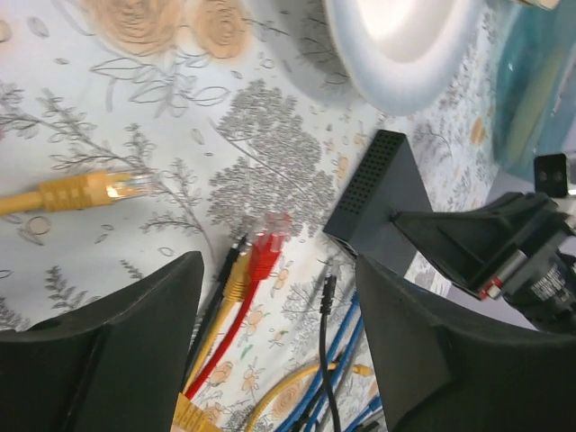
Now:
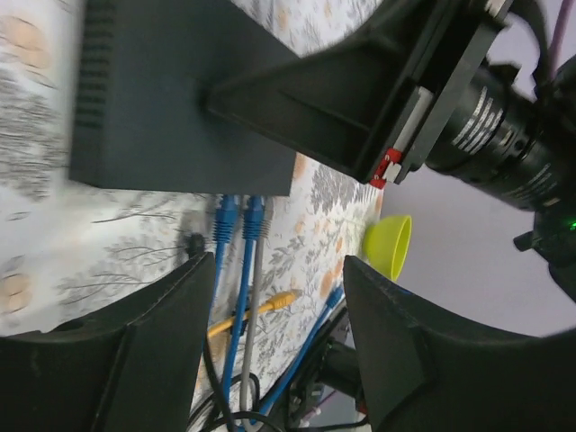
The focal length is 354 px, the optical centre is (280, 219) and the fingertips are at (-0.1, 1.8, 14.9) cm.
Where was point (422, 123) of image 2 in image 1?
[518, 270]
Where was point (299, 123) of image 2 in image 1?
[442, 245]
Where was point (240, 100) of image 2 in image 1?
[414, 224]
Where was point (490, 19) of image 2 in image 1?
[567, 228]
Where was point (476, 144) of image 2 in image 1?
[546, 295]
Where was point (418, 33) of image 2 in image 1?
[524, 223]
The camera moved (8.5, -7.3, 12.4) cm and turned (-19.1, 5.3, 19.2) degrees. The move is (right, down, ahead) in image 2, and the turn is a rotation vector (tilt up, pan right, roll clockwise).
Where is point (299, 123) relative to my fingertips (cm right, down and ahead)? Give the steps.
Same point in image 1: (442, 245)
Lens distortion: small
Without the rotation = (442, 245) rotated by (19.1, -5.3, -19.2) degrees = (392, 77)
Shift in x = 392 − 299 = 93 px
Pixels from centre = 392 − 280 = 112 px
Depth = (focal length × move right − pixels from centre × move ahead) / shift = (354 × 8.5 − 112 × 12.4) / 93 = (3009 − 1388.8) / 93 = 1620.2 / 93 = 17.4 cm
Right of the camera = (x − centre x) × depth / focal length = (299 − 280) × 17.4 / 354 = 0.9 cm
Down from the camera = (y − centre y) × depth / focal length = (123 − 219) × 17.4 / 354 = -4.7 cm
Offset = (right, down, depth) − fingertips = (0.9, -4.7, 17.4) − (-0.1, 1.8, 14.9) = (1.0, -6.5, 2.5) cm
Between the fingers? no
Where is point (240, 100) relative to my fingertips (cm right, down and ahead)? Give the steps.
Same point in image 1: (414, 224)
Lens distortion: small
Without the rotation = (414, 224) rotated by (19.1, -5.3, -19.2) degrees = (360, 64)
Shift in x = 360 − 240 = 120 px
Pixels from centre = 360 − 280 = 80 px
Depth = (focal length × move right − pixels from centre × move ahead) / shift = (354 × 8.5 − 80 × 12.4) / 120 = (3009 − 992) / 120 = 2017 / 120 = 16.8 cm
Right of the camera = (x − centre x) × depth / focal length = (240 − 280) × 16.8 / 354 = -1.9 cm
Down from the camera = (y − centre y) × depth / focal length = (100 − 219) × 16.8 / 354 = -5.6 cm
Offset = (right, down, depth) − fingertips = (-1.9, -5.6, 16.8) − (-0.1, 1.8, 14.9) = (-1.8, -7.4, 1.9) cm
Between the fingers? no
